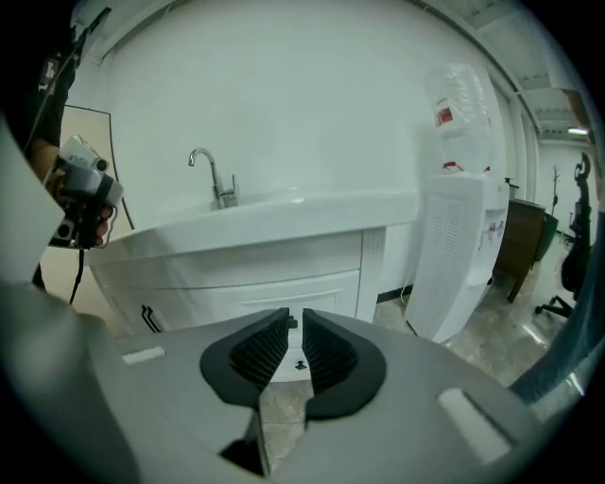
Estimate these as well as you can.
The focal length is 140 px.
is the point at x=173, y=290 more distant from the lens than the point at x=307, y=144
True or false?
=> False.
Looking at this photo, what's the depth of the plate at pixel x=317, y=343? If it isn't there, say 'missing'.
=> missing
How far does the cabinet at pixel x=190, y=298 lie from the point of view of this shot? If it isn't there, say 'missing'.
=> 256 millimeters.
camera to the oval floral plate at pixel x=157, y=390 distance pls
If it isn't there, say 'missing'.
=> missing
